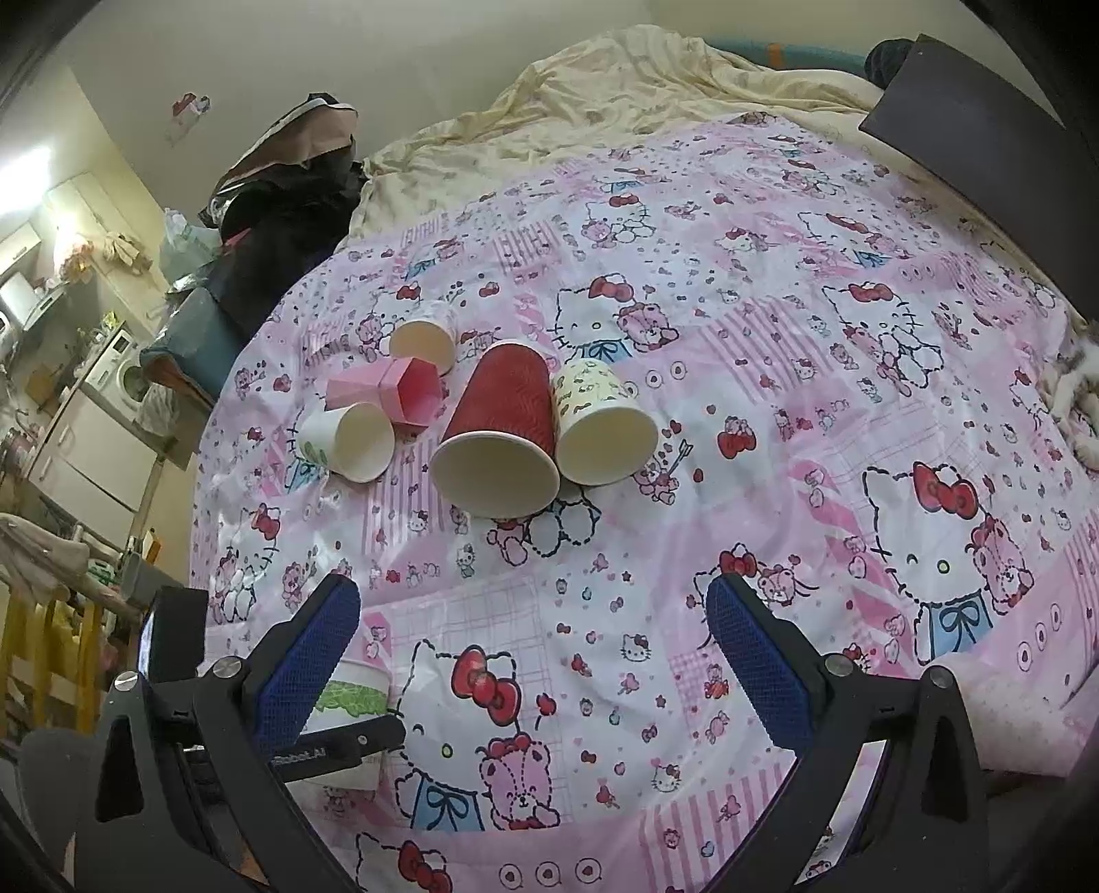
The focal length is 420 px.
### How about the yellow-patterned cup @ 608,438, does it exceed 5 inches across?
No.

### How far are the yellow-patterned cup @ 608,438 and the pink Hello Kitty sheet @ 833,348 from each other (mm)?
Looks like 203 millimetres.

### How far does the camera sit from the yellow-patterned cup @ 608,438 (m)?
Maybe 0.268 metres.

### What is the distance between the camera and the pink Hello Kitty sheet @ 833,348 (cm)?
I'd estimate 26.4 centimetres.

